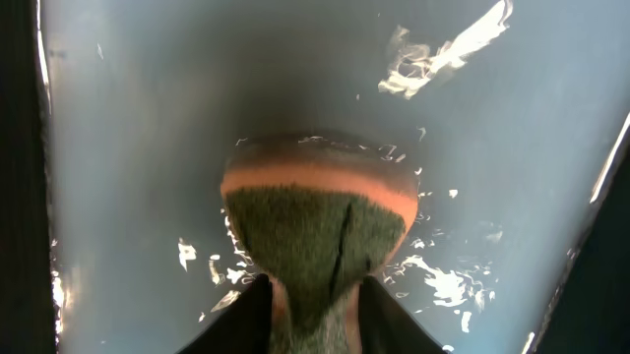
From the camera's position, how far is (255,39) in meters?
0.088

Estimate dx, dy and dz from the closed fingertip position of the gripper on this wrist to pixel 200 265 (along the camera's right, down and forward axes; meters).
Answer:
(-0.038, -0.004, 0.013)

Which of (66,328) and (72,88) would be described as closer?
(72,88)

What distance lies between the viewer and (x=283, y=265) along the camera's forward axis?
0.082 m

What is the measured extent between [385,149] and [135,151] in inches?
3.02

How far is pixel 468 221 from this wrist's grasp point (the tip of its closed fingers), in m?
0.052

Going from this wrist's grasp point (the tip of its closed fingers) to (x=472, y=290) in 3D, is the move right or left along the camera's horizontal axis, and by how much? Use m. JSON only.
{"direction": "right", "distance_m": 0.053}

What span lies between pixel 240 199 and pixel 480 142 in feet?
0.229

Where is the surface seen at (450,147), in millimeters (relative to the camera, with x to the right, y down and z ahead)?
(39, -9, 93)

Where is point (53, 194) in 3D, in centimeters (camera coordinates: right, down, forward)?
(-8.6, 0.5, 10.4)

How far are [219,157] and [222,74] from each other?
0.080ft

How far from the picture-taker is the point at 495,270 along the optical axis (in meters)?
0.103

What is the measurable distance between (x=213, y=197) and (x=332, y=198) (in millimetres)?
44

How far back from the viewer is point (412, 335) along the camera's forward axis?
6.0cm

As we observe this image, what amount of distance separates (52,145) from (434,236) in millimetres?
123

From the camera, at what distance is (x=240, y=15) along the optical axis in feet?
0.283

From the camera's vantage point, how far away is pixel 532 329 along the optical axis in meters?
0.109

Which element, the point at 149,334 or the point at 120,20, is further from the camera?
the point at 149,334

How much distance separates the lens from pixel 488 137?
0.092m

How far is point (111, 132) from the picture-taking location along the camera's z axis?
9.7 centimetres

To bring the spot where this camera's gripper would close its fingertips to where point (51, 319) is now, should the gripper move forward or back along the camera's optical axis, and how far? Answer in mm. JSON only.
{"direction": "forward", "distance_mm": 21}

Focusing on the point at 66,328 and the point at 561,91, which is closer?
the point at 561,91

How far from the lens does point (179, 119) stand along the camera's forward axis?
0.095 meters

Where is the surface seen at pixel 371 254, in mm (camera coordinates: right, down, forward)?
(14, 19, 81)

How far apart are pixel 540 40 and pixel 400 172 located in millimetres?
50
